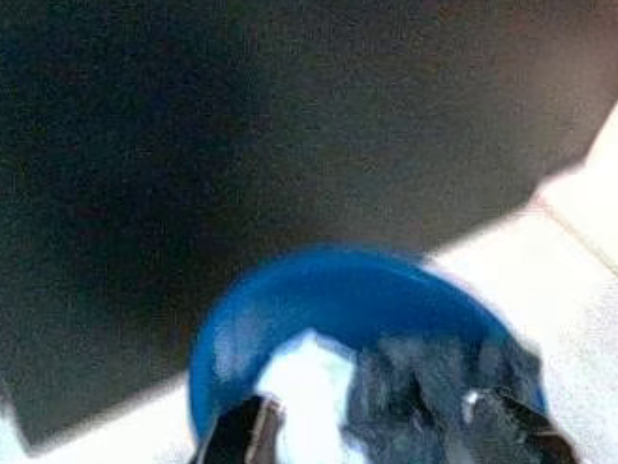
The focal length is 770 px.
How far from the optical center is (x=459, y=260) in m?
1.07

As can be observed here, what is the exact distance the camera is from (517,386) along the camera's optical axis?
23.32 inches

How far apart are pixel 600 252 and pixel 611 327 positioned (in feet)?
0.44

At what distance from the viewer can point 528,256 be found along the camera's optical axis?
109.1cm

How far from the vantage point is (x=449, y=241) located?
1067 millimetres

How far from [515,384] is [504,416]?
0.52 m

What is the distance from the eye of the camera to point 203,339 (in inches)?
23.26

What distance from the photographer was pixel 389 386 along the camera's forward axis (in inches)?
26.92

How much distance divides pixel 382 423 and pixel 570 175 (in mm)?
681

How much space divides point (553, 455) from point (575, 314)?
3.307 ft

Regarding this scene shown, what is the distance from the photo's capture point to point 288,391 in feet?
2.31

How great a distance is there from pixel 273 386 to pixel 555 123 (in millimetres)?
543

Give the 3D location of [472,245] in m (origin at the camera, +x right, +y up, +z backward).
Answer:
(0.233, -0.020, -1.089)

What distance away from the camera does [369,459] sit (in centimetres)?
68.3

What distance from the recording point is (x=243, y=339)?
2.244ft

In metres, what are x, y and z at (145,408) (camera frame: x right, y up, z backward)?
(-0.183, -0.198, -0.849)

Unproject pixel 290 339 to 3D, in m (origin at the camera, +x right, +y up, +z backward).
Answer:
(-0.018, -0.105, -0.742)
